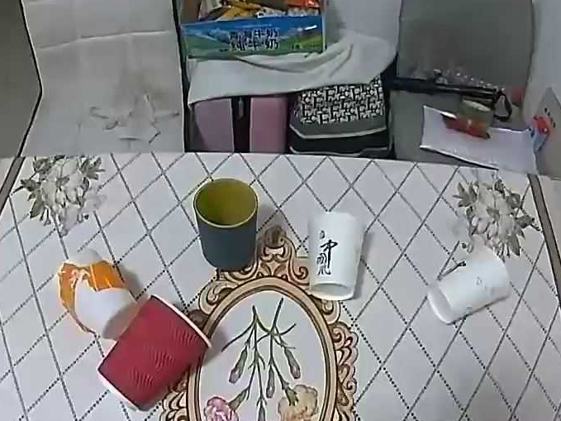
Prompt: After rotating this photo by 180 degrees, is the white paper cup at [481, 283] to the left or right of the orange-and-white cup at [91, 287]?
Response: Left

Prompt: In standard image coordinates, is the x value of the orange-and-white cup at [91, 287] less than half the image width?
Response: Yes

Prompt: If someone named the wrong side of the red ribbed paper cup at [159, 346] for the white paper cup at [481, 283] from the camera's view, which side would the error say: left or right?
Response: Left

